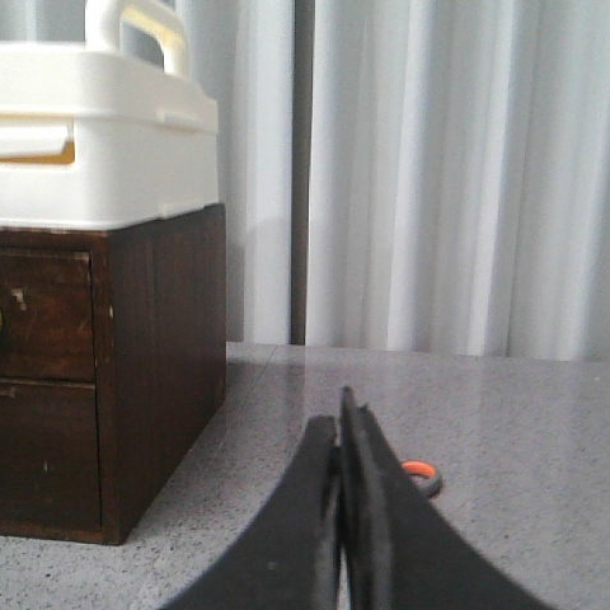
The approach depth from the fingertips to the drawer located at (38, 289) is about 26 cm.
Relative to my fingers, the drawer located at (38, 289) is on my left.
